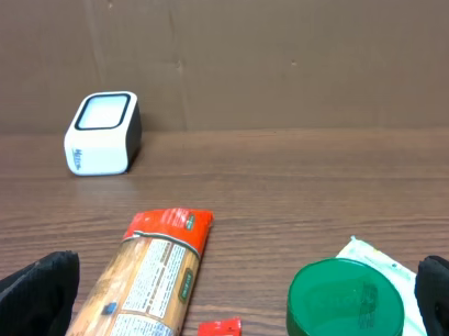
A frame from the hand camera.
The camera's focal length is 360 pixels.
For a student exercise: find the displacement, in the gripper frame, from the fingertips to the green lid seen at (344, 301).
Options: right by 53 millimeters, then down by 91 millimeters, then forward by 71 millimeters | right by 53 millimeters, then up by 91 millimeters, then forward by 71 millimeters | left by 53 millimeters, then down by 91 millimeters, then forward by 71 millimeters | left by 53 millimeters, then up by 91 millimeters, then forward by 71 millimeters
right by 53 millimeters, then down by 91 millimeters, then forward by 71 millimeters

In this wrist-cam shot, is the long pasta pack seen at (134, 308) on the left or the right side of the fingers?
Options: left | right
left

how far is the long pasta pack seen at (134, 308) in front of gripper along the direction its pointing
Options: 374 millimeters | 64 millimeters | 115 millimeters | 207 millimeters
115 millimeters

From the wrist camera's point of view, how high or low is the long pasta pack seen at (134, 308) relative to the gripper's aim?
Options: down by 150 millimeters | up by 150 millimeters
down by 150 millimeters

